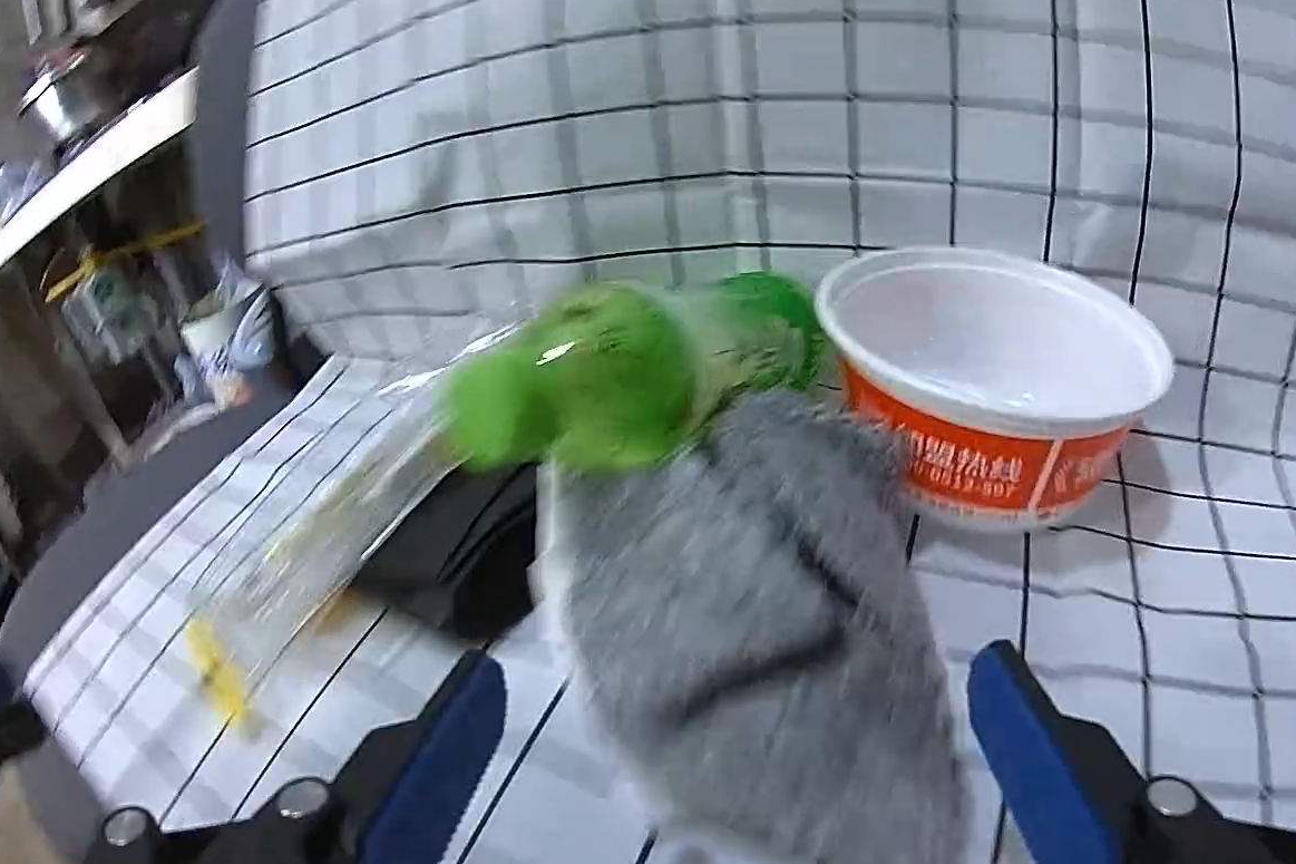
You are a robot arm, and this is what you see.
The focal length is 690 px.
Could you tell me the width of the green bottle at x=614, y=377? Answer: 5.6 centimetres
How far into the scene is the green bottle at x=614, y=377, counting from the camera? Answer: 18.9 centimetres
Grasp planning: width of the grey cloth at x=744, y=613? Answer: 8.5 centimetres
